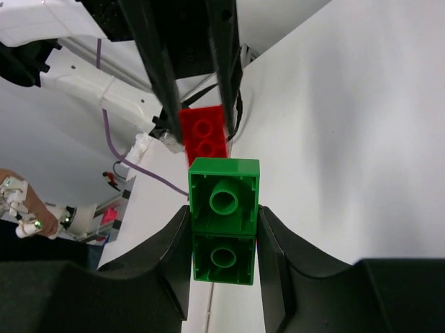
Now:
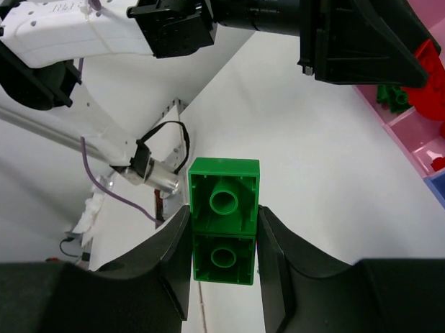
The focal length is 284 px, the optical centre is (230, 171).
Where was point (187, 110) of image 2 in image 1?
[251, 65]
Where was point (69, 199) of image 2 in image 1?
[124, 127]
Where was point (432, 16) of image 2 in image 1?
out of view
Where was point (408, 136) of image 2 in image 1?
out of view
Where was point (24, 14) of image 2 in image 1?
out of view
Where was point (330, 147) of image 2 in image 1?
[422, 206]
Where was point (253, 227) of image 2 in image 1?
moved
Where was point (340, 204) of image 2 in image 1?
hidden
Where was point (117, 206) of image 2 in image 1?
[161, 154]
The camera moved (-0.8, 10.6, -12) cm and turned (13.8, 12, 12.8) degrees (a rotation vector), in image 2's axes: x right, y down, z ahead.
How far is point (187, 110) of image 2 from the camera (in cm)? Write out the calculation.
Match in image 1: (251, 65)
Lens distortion: small
With the camera's turn undone = (251, 65) rotated by (-13.8, -12, -12.8) degrees = (176, 141)
Shift in y = 141 - 110 = 31 px
Pixels from centre = 141 - 171 = -30 px
Depth = (focal length · move down - pixels from centre · move ahead) / shift = (284 · 10.6 - (-30) · (-12)) / 31 = (3010.4 - 360) / 31 = 2650.4 / 31 = 85.5 cm
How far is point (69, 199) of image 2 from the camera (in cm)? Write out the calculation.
Match in image 1: (124, 127)
Lens distortion: small
With the camera's turn undone = (124, 127) rotated by (-13.8, -12, -12.8) degrees = (49, 229)
Shift in y = 229 - 199 = 30 px
Pixels from centre = 229 - 171 = 58 px
Depth = (focal length · move down - pixels from centre · move ahead) / shift = (284 · 10.6 - 58 · (-12)) / 30 = (3010.4 - (-696)) / 30 = 3706.4 / 30 = 123.5 cm
